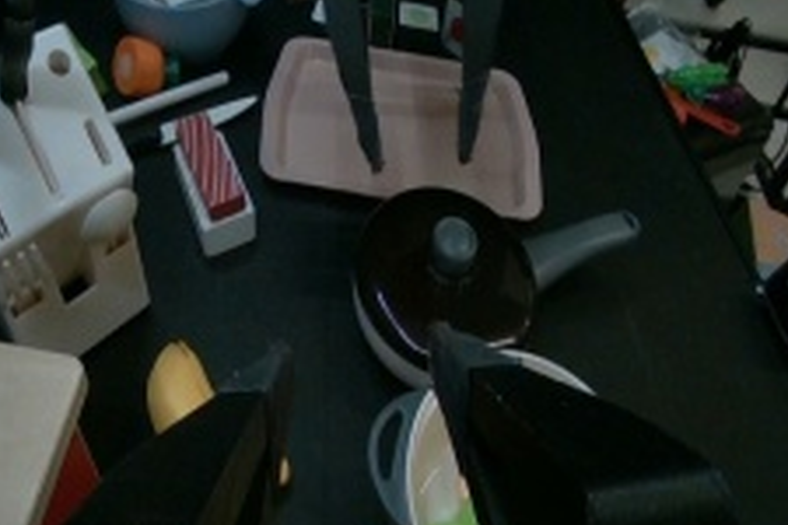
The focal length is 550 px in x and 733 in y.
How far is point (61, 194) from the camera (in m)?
0.238
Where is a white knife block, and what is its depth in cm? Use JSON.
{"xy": [26, 173], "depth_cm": 23.4}
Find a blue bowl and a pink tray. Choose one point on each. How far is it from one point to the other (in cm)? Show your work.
Blue bowl: at (180, 33), depth ≈ 43.3 cm
Pink tray: at (394, 120), depth ≈ 44.6 cm
Difference in the image plane ≈ 17.7 cm
Depth difference = 44.6 − 43.3 = 1.3 cm
Distance = √(difference in the image plane² + depth difference²) = √(17.7² + 1.3²) = 17.7 cm
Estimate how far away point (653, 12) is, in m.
0.895
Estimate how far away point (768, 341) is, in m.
0.373
